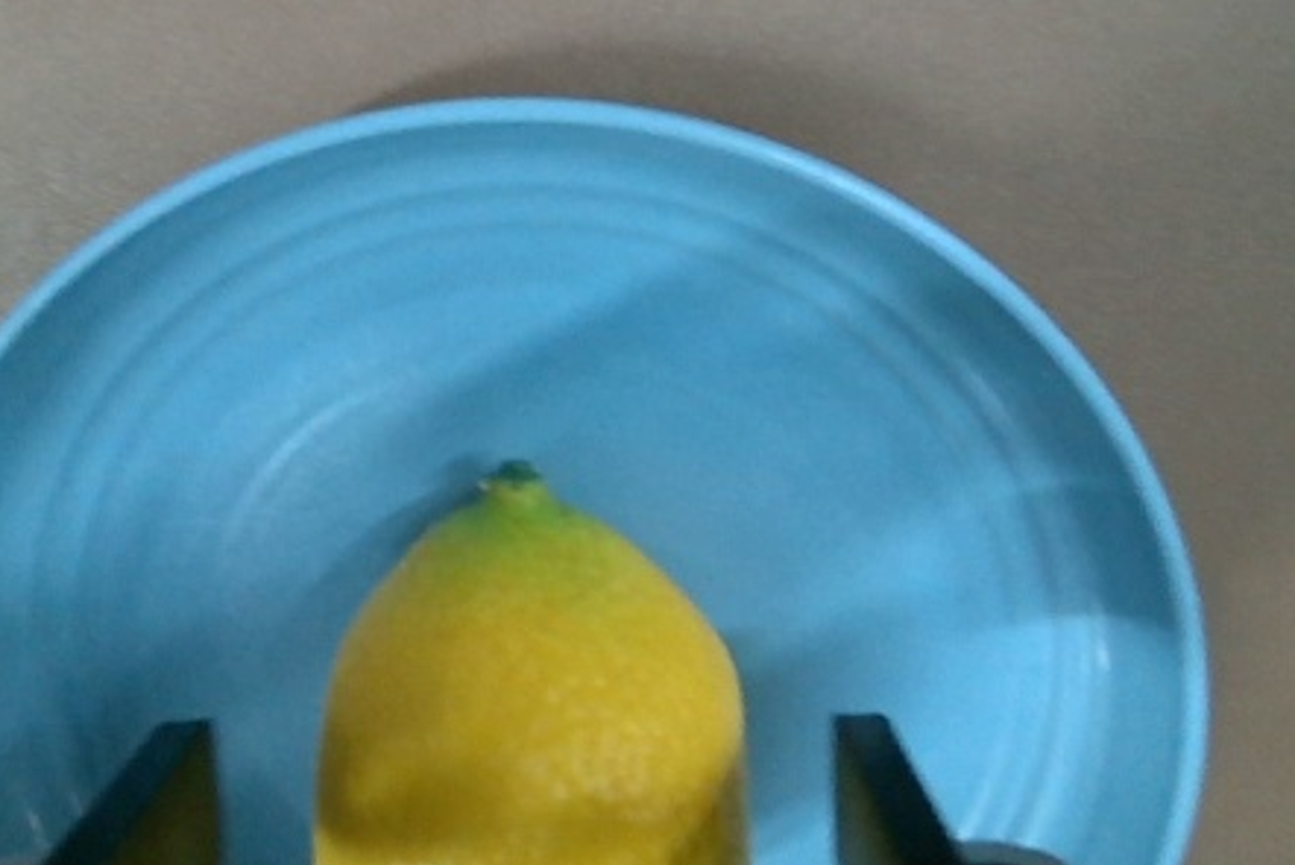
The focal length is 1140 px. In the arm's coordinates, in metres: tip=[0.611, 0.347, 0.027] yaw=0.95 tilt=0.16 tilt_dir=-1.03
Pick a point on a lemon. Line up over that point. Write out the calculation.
Lemon: at (531, 857)
Where the gripper would land: (527, 740)
Error right in the image ≈ 0.005 m
Error up in the image ≈ 0.007 m (as if seen from straight overhead; perspective puts the point's pixel below the landing spot)
Image right, in the arm's axes = (cos(yaw), sin(yaw)) = (cos(0.95), sin(0.95)) = (0.582, 0.813)
Image up, in the arm's axes = (-sin(yaw), cos(yaw)) = (-0.813, 0.582)
Move = error right × image right + error up × image up = 0.005 × (0.582, 0.813) + 0.007 × (-0.813, 0.582) = (-0.003, 0.008) m
Goal = tip + move = (0.611, 0.347) + (-0.003, 0.008) = (0.608, 0.355) m
Length of the move = √((-0.003)² + 0.008²) = 0.009 m
Lined up before moving (within 0.02 m)? 0.009 < 0.02, so yes
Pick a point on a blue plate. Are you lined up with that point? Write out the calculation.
Blue plate: at (748, 359)
Where the gripper would land: (527, 740)
Error right in the image ≈ 0.032 m
Error up in the image ≈ 0.051 m
Image right, in the arm's axes = (cos(yaw), sin(yaw)) = (cos(0.95), sin(0.95)) = (0.582, 0.813)
Image up, in the arm's axes = (-sin(yaw), cos(yaw)) = (-0.813, 0.582)
Move = error right × image right + error up × image up = 0.032 × (0.582, 0.813) + 0.051 × (-0.813, 0.582) = (-0.023, 0.056) m
Goal = tip + move = (0.611, 0.347) + (-0.023, 0.056) = (0.588, 0.403) m
Length of the move = √((-0.023)² + 0.056²) = 0.061 m
Lined up (within 0.02 m)? 0.061 ≥ 0.02, so no
